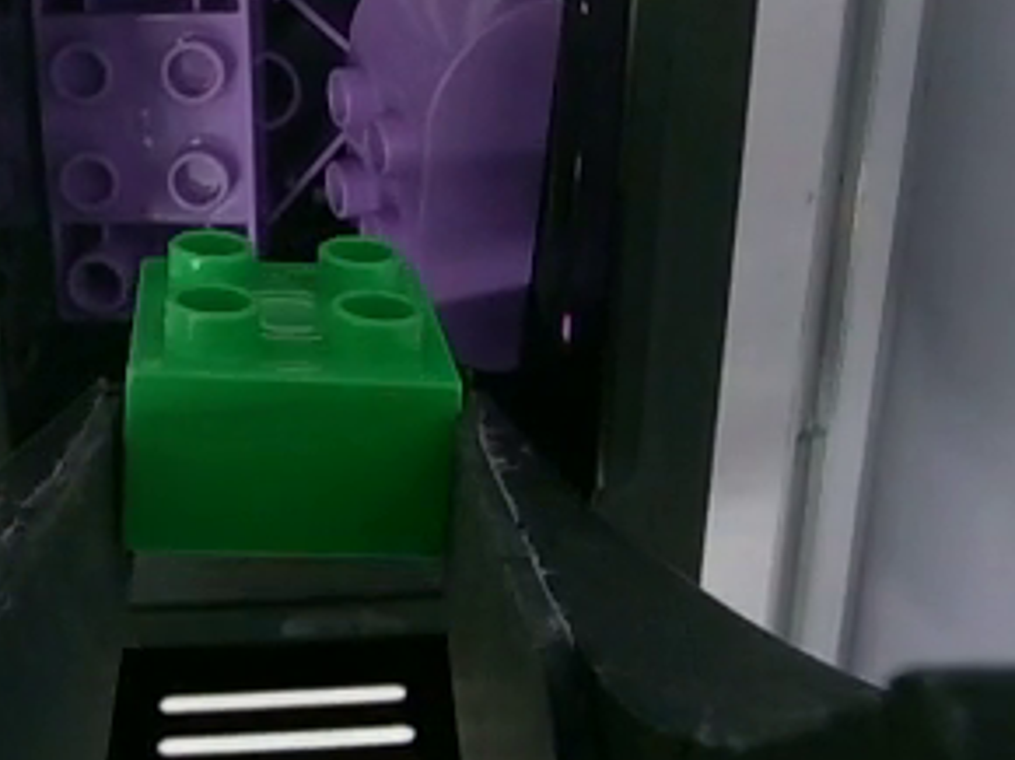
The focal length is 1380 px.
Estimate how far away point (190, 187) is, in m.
0.20
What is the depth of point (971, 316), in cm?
31.9
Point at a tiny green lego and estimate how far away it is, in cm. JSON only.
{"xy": [295, 394], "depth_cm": 13.2}
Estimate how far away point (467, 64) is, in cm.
19.0
